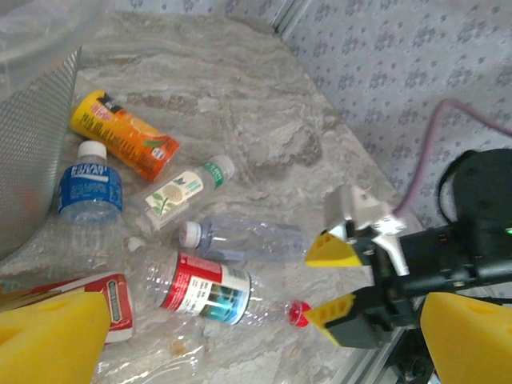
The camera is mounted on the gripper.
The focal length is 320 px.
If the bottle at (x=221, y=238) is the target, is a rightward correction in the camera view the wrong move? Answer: yes
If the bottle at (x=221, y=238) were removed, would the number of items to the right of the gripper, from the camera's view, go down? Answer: no
